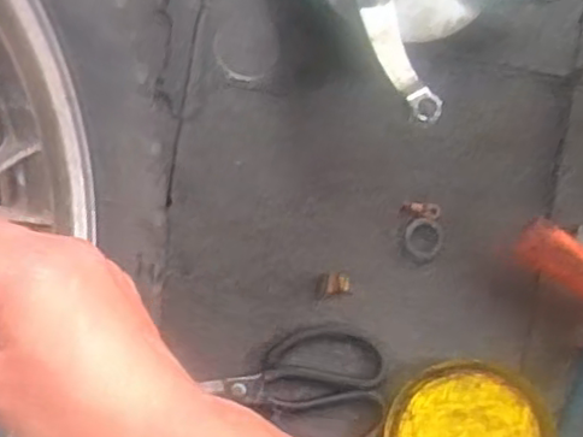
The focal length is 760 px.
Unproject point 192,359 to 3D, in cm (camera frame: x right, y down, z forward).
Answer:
(-7.7, 10.8, 57.6)

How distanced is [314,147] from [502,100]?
6.01 inches

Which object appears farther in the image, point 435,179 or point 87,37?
point 435,179

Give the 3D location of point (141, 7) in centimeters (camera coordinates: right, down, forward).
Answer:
(-11.8, -16.4, 60.9)

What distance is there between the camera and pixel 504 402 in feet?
1.931

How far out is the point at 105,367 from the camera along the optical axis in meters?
0.260

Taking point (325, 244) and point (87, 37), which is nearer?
point (87, 37)

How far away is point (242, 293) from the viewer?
593 millimetres

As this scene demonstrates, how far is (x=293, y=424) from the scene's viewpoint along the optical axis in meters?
0.580

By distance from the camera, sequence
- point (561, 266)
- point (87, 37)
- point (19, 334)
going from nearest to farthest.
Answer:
point (19, 334) → point (87, 37) → point (561, 266)

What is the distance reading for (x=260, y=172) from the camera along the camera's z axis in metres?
0.605

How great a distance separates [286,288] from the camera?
0.598m

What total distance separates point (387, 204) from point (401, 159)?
0.120 ft

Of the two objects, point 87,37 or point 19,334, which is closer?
point 19,334

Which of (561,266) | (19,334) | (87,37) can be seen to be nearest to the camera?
(19,334)

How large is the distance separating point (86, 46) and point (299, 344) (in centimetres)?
27.2

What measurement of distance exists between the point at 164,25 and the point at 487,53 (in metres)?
0.254

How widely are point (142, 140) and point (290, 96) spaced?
0.149m

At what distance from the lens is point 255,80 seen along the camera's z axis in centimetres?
60.5

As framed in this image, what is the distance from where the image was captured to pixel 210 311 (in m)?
0.586

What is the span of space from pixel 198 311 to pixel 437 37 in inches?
10.75

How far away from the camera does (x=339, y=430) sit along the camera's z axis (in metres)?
0.583

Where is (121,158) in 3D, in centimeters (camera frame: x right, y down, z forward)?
(-11.0, -3.8, 49.2)
